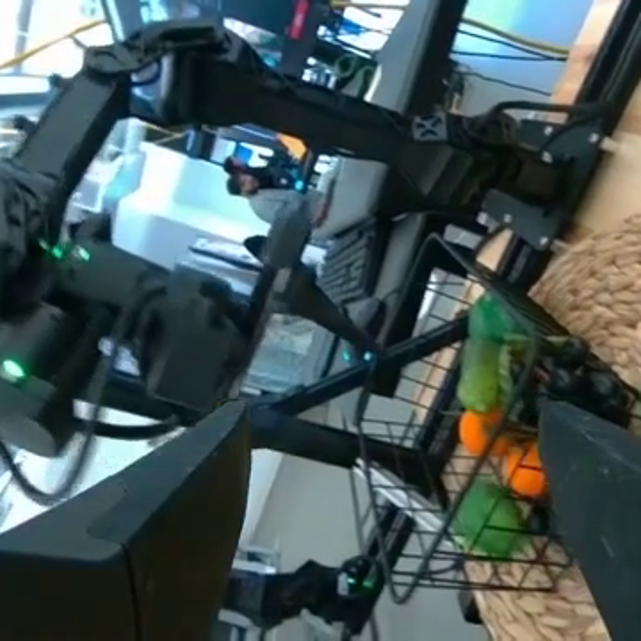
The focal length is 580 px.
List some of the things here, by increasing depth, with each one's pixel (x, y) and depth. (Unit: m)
orange fruit: [474, 430], 0.454 m
black wire basket: [449, 479], 0.679 m

